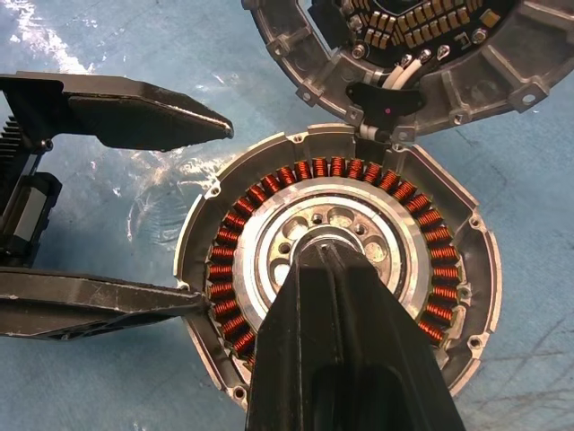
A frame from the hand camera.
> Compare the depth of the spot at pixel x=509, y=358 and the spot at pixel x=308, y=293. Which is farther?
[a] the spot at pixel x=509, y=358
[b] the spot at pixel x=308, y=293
[a] the spot at pixel x=509, y=358
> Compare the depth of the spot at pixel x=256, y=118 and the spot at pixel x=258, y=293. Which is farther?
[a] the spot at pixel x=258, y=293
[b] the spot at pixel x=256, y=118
[b] the spot at pixel x=256, y=118
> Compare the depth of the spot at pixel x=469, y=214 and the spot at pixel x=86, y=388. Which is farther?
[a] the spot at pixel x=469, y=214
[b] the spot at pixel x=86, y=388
[b] the spot at pixel x=86, y=388
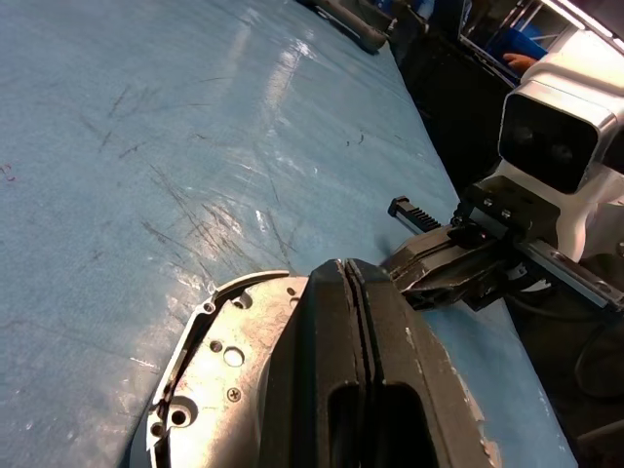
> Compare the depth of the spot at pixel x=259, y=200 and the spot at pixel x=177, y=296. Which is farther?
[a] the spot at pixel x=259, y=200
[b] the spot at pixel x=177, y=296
[a] the spot at pixel x=259, y=200
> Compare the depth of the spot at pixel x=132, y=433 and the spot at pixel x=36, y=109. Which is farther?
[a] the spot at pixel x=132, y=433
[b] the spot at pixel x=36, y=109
[b] the spot at pixel x=36, y=109
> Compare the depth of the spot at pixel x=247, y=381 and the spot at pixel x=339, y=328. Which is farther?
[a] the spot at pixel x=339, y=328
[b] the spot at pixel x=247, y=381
[b] the spot at pixel x=247, y=381
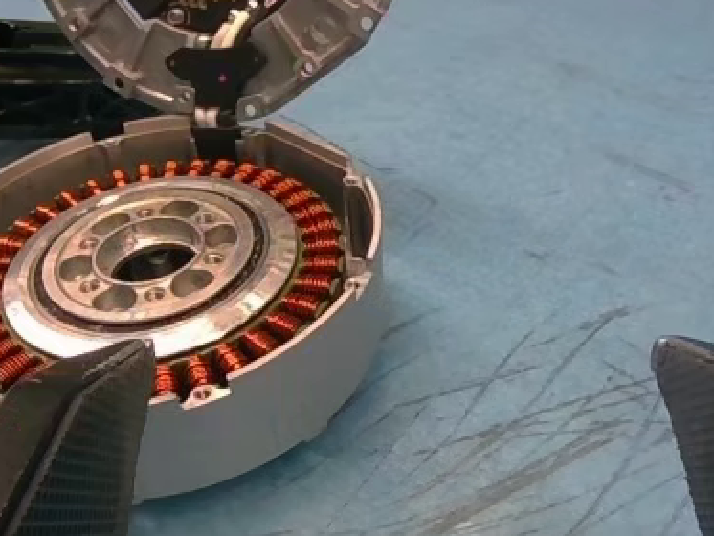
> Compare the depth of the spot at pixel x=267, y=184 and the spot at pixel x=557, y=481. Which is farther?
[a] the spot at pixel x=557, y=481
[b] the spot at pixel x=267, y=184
[b] the spot at pixel x=267, y=184
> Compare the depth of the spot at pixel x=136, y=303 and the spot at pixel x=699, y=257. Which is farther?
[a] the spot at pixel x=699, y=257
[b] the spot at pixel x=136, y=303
[a] the spot at pixel x=699, y=257
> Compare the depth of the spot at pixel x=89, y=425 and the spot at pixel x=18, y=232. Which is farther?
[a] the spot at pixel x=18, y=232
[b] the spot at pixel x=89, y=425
[a] the spot at pixel x=18, y=232
